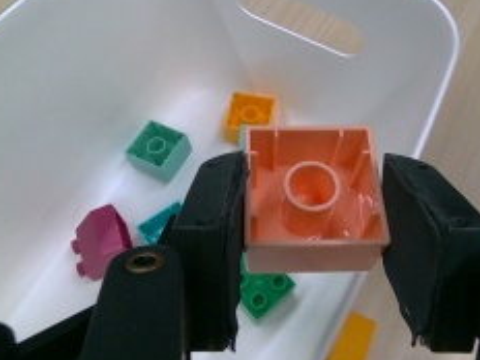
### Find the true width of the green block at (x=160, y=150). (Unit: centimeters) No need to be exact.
4cm

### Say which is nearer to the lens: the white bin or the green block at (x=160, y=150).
The white bin

